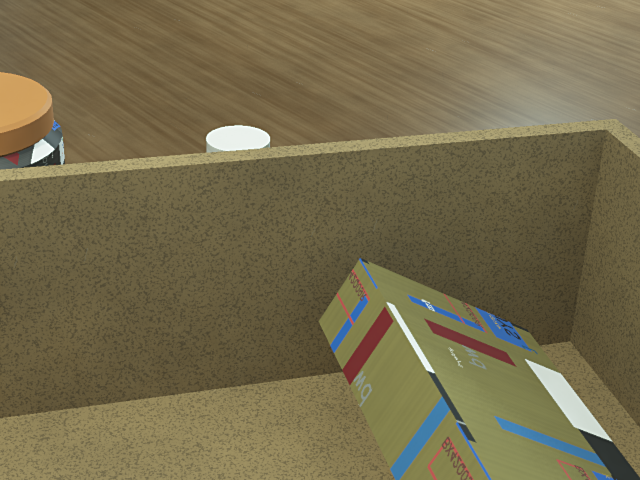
Does pixel x=341, y=31 or pixel x=563, y=373 sit farther from the camera? Use a full sentence.
As for pixel x=341, y=31 and pixel x=563, y=373, the farther away is pixel x=341, y=31.
Are the camera and pixel x=119, y=309 separated by more than 0.8 m?
Nope
Which one is more distant from the lens: pixel x=184, y=457 or pixel x=287, y=130? Use a full sentence.
Looking at pixel x=184, y=457 and pixel x=287, y=130, the one further back is pixel x=287, y=130.
Between pixel x=287, y=130 and pixel x=184, y=457, what's the distance? Use a full sentence.
Measured in 3D, the distance from pixel x=287, y=130 to pixel x=184, y=457 is 0.358 m.
